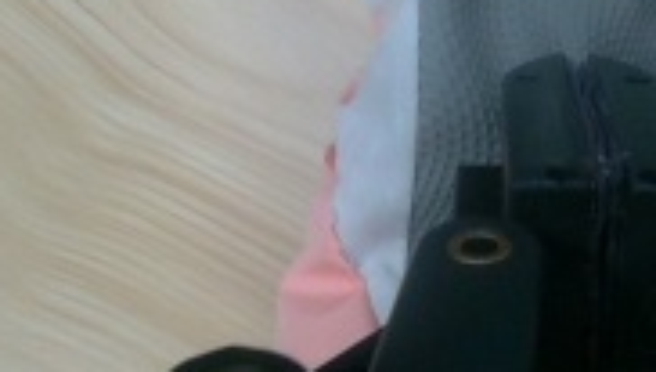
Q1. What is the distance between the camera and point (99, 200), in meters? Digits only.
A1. 0.195

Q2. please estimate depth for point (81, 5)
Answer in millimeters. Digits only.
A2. 218

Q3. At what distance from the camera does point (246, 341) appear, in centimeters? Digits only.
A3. 17.5

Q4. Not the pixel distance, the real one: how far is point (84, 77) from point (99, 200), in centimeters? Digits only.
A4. 3.4

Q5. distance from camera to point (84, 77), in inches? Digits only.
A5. 8.2

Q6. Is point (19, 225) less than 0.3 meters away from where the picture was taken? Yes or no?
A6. Yes.

